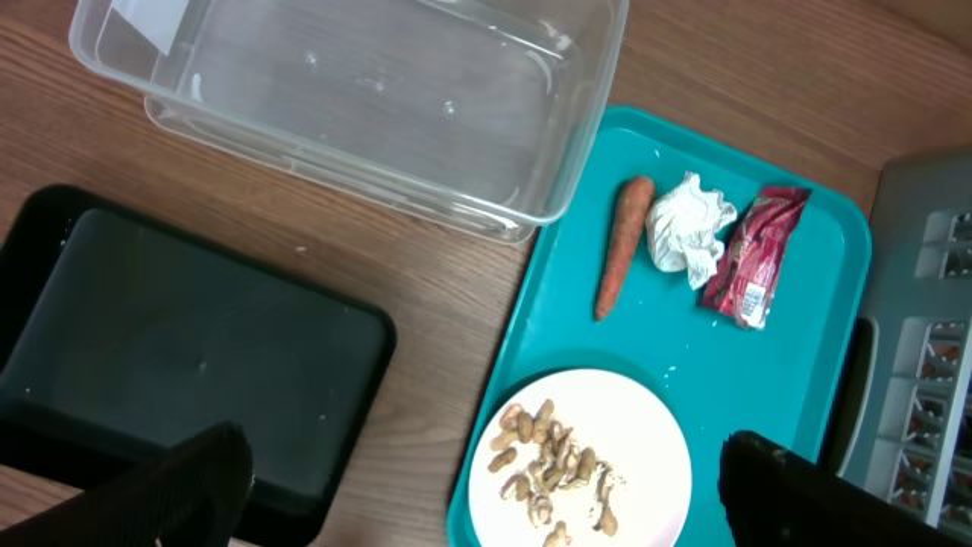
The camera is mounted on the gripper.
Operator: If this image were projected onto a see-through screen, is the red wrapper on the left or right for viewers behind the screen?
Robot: Left.
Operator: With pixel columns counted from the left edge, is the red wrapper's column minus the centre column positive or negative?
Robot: Positive.
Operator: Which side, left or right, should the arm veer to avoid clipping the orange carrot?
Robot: Left.
